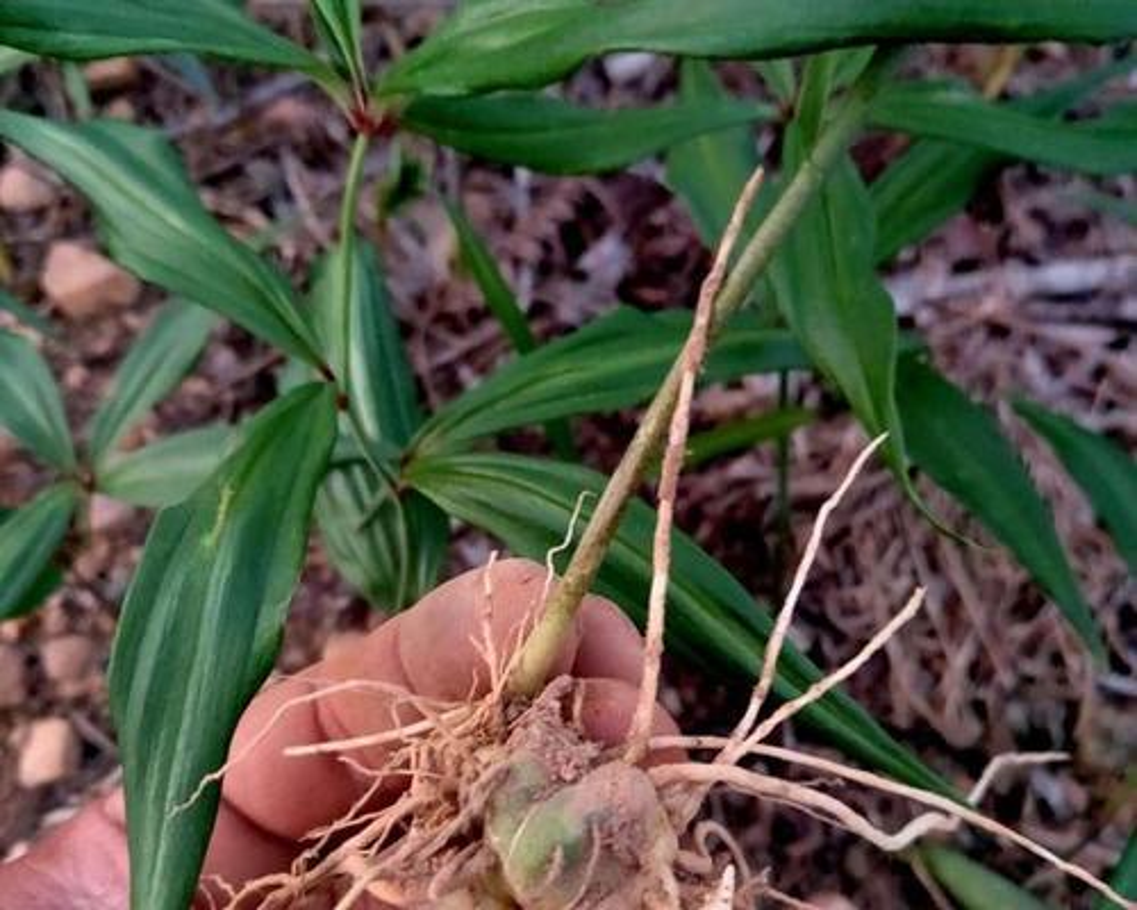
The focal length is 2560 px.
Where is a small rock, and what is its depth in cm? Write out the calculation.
Pixel: (85, 280)
Edge pixels: (44, 267), (137, 296)
Span in the image = sqrt((137 - 44)^2 + (296 - 267)^2) = 97 px
True span ≈ 2.9 cm
Distance = focal length * true span / span in the image = 2560 * 2.9 / 97 = 76.5 cm
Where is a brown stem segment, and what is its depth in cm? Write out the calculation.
Pixel: (669, 392)
Edge pixels: (510, 688), (878, 51)
Span in the image = sqrt((878 - 510)^2 + (688 - 51)^2) = 736 px
True span ≈ 12.3 cm
Distance = focal length * true span / span in the image = 2560 * 12.3 / 736 = 42.8 cm
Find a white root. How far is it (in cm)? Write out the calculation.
Pixel: (671, 474)
Edge pixels: (631, 760), (758, 169)
Span in the image = sqrt((758 - 631)^2 + (760 - 169)^2) = 604 px
True span ≈ 9.8 cm
Distance = focal length * true span / span in the image = 2560 * 9.8 / 604 = 41.5 cm
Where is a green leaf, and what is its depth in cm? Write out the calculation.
Pixel: (626, 583)
Edge pixels: (426, 460), (944, 783)
Span in the image = sqrt((944 - 426)^2 + (783 - 460)^2) = 610 px
True span ≈ 11.4 cm
Distance = focal length * true span / span in the image = 2560 * 11.4 / 610 = 47.8 cm
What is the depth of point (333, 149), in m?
0.801
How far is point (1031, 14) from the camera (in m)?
0.416
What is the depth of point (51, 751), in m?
0.697
